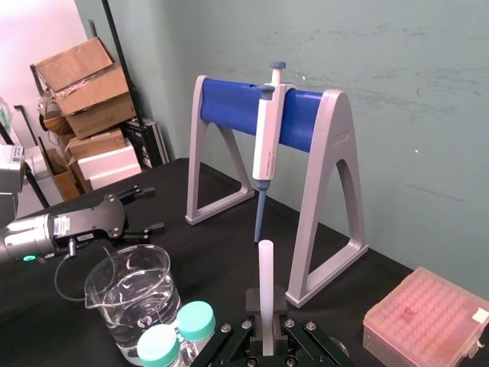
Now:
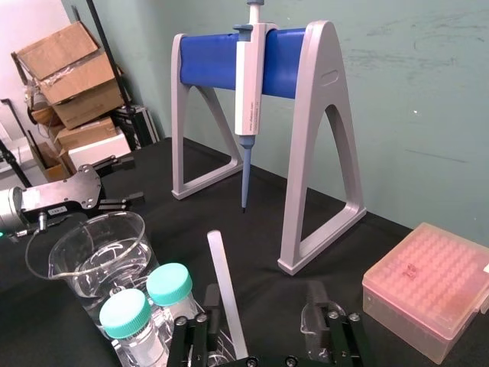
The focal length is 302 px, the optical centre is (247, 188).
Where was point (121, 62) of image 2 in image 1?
[133, 76]
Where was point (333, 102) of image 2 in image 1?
[343, 158]
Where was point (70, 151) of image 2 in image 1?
[80, 161]
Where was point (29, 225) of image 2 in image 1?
[59, 249]
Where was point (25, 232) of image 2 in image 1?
[53, 254]
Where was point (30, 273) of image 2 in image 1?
[52, 291]
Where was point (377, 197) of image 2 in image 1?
[378, 226]
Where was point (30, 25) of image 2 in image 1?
[48, 36]
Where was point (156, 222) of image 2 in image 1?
[170, 247]
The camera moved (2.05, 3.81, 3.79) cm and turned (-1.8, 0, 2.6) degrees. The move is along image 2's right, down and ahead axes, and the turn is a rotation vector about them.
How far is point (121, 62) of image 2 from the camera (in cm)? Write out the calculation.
In image 1: (133, 76)
Lens distortion: small
With the camera's turn undone = (133, 76) rotated by (1.8, 0, -2.6) degrees = (126, 70)
Parallax in y = 70 - 62 = 8 px, too small to triangulate
Estimated depth ≈ 173.2 cm
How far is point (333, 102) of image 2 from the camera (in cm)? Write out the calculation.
In image 1: (343, 158)
Lens distortion: small
With the camera's turn undone = (343, 158) rotated by (1.8, 0, -2.6) degrees = (342, 144)
Parallax in y = 144 - 102 = 42 px
Pixels from centre = 144 - 188 = -44 px
Depth = (focal length · move down - pixels from centre · move ahead) / parallax = (302 · 3.81 - (-44) · 3.79) / 42 = (1150.62 - (-166.76)) / 42 = 1317.38 / 42 = 31.4 cm
